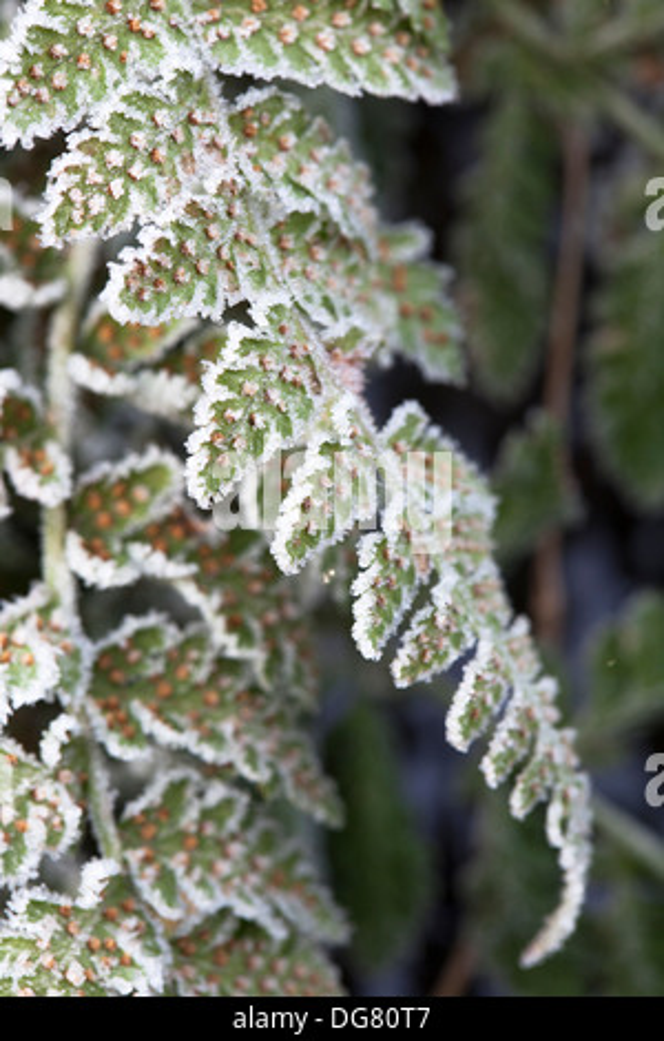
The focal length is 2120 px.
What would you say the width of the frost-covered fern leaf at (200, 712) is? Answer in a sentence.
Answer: Edge to edge, the frost-covered fern leaf at (200, 712) spans 0.7cm.
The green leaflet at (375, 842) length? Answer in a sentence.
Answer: The span of the green leaflet at (375, 842) along its longest direction is 2.4cm.
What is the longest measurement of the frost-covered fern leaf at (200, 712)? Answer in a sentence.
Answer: From one end to the other, the frost-covered fern leaf at (200, 712) is roughly 2.1cm.
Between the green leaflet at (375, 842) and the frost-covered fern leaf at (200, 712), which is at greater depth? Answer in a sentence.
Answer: When the green leaflet at (375, 842) and the frost-covered fern leaf at (200, 712) are compared by camera distance, the farther is the green leaflet.
